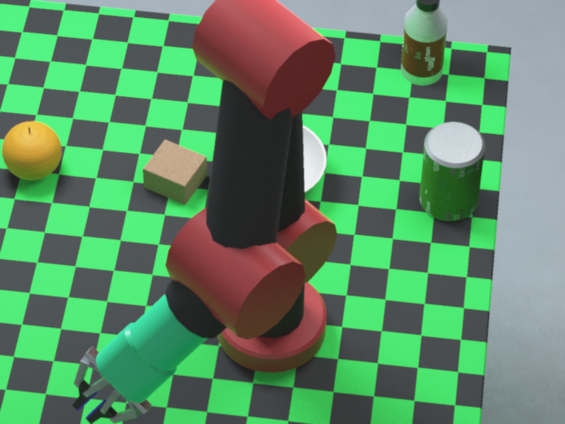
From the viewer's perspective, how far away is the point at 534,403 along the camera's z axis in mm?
3451

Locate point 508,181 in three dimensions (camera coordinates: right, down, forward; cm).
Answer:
(38.3, -5.1, 373.6)

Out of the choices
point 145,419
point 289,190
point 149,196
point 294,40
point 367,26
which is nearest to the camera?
point 294,40

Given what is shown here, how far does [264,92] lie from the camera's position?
86.59 inches

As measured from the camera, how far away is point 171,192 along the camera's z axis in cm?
275.8

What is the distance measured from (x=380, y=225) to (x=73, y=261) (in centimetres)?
38.2

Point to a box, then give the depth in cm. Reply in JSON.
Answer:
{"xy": [174, 172], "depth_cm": 274.9}

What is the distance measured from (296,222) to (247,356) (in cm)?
22.1

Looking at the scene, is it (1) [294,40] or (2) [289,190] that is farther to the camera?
(2) [289,190]

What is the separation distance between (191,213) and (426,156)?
11.99 inches

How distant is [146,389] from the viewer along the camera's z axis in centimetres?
237.4

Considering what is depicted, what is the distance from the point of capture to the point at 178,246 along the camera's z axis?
228.5cm

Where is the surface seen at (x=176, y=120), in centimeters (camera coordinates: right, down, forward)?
(-13.7, -11.8, 285.3)

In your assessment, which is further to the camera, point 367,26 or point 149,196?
point 367,26

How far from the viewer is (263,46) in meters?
2.200

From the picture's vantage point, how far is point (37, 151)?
107.75 inches

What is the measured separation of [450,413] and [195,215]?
1.519 feet

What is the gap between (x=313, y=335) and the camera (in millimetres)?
2596
